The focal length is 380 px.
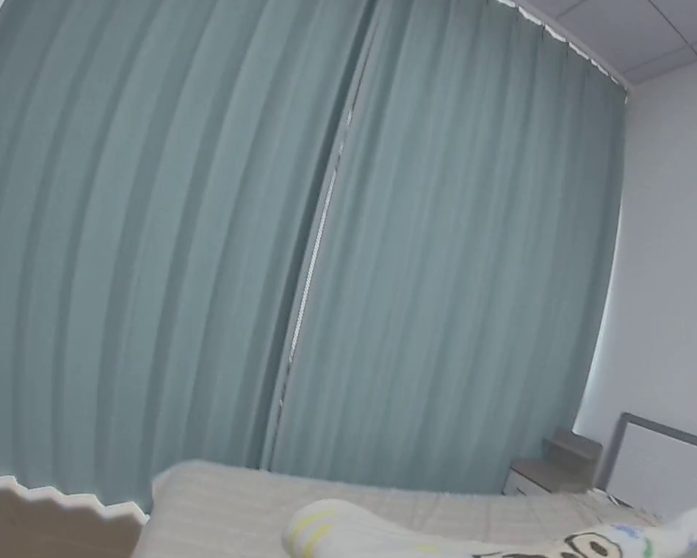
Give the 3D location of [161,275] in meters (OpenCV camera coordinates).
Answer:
(-0.695, -0.028, 1.340)

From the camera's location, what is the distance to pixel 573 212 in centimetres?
188.6

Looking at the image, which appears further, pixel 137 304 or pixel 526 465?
pixel 526 465

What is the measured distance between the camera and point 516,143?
178.8cm

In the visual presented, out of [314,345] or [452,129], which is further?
[452,129]

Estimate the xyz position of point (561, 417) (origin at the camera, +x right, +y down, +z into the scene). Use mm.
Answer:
(1215, 755, 1867)

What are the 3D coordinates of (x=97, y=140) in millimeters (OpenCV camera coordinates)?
(-947, -553, 1274)

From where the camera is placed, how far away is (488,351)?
170.6 cm

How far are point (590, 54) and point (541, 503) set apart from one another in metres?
2.551

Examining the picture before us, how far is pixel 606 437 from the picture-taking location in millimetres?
1655

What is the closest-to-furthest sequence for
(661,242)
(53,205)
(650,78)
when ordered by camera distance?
(53,205), (661,242), (650,78)

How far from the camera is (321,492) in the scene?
43.06 inches

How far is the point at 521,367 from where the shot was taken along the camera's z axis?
69.45 inches

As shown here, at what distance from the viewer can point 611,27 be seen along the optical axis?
1712 mm

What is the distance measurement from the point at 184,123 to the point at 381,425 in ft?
4.810

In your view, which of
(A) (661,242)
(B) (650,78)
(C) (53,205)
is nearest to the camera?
(C) (53,205)

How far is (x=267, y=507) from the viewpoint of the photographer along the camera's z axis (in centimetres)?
95.7

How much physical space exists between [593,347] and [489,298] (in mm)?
837

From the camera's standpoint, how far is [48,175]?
4.003 ft

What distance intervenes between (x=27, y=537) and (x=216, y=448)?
82.4cm

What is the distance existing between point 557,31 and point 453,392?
7.098 ft

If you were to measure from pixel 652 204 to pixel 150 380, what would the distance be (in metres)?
2.645

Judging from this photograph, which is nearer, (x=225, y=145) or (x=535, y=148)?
(x=225, y=145)
